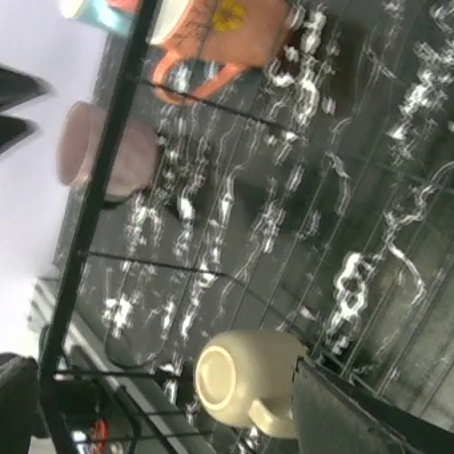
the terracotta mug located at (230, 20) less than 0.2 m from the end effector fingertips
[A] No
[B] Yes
A
